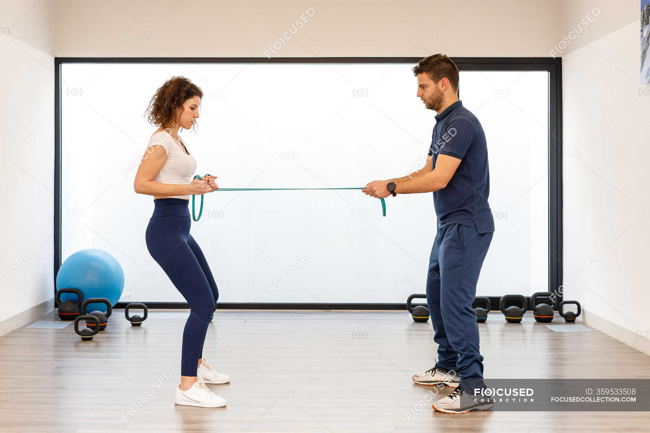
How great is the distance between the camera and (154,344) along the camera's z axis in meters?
3.79

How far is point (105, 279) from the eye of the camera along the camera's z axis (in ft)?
14.6

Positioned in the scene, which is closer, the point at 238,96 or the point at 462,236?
the point at 462,236

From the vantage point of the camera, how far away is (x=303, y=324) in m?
4.42

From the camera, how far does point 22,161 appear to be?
14.5ft

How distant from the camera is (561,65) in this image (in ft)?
16.2

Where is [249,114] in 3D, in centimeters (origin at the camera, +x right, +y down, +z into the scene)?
(-66, -89, 497)

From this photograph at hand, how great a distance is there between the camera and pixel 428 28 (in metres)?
4.86

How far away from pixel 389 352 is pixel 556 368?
97 centimetres

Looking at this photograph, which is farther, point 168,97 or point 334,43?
point 334,43

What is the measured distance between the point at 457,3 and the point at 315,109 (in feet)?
4.95

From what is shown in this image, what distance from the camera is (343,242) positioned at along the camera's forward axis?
4984 mm

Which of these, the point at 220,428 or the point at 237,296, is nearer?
the point at 220,428

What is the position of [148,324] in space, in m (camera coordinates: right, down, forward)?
(-1.36, 0.84, 4.39)

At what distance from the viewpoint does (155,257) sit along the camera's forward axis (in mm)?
2562

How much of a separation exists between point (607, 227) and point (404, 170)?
1.68m

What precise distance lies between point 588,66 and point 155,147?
11.4 feet

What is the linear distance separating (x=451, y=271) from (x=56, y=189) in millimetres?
3808

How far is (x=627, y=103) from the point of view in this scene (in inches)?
150

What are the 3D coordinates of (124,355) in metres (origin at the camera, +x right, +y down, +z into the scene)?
(-1.24, 0.86, 3.52)

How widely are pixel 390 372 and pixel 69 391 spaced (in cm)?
167
